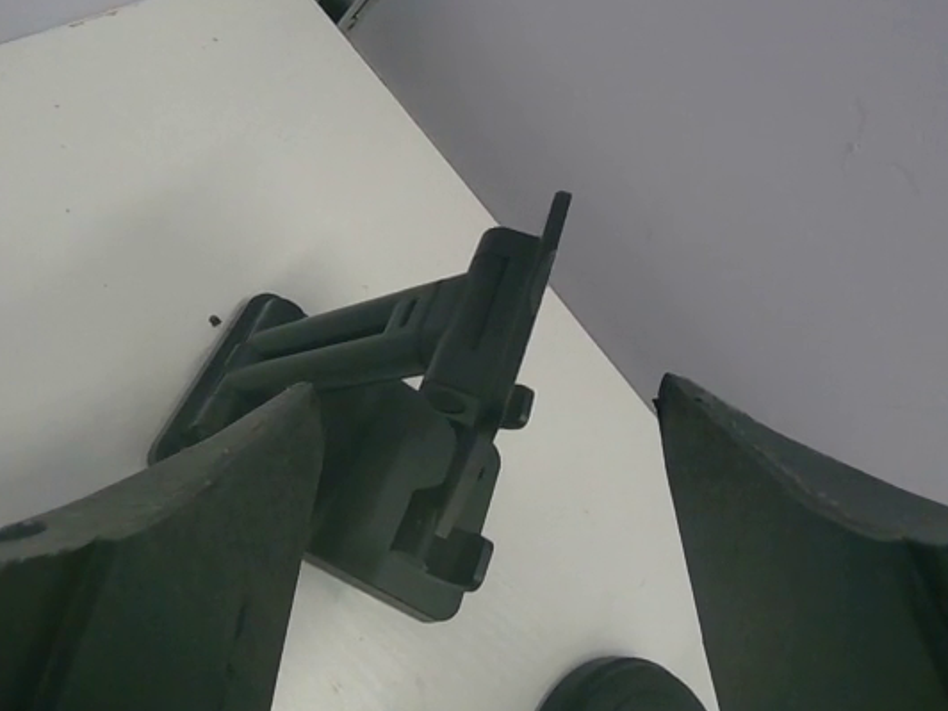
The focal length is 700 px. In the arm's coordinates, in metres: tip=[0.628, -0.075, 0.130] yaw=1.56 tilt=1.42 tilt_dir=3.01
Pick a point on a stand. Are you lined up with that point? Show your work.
Stand: pixel (401, 460)
Spot straight below the gripper: (489, 390)
Offset right in the picture: about 0.038 m, after correcting for the viewing angle (in raw pixels, the point is left of the landing spot)
Offset up in the picture: about 0.014 m, after correcting for the viewing angle (in raw pixels, the point is below the landing spot)
Picture right, in the arm's axes = (cos(yaw), sin(yaw)) = (cos(1.56), sin(1.56)) = (0.011, 1.000)
Picture up, in the arm's axes = (-sin(yaw), cos(yaw)) = (-1.000, 0.011)
Move = offset right * picture right + offset up * picture up = 0.038 * (0.011, 1.000) + 0.014 * (-1.000, 0.011) = (-0.014, 0.038) m
New position = tip + move = (0.628, -0.075) + (-0.014, 0.038) = (0.614, -0.037) m
Length of the move = sqrt((-0.014)^2 + 0.038^2) = 0.040 m
Lined up (within 0.02 m)? 0.040 >= 0.02, so no
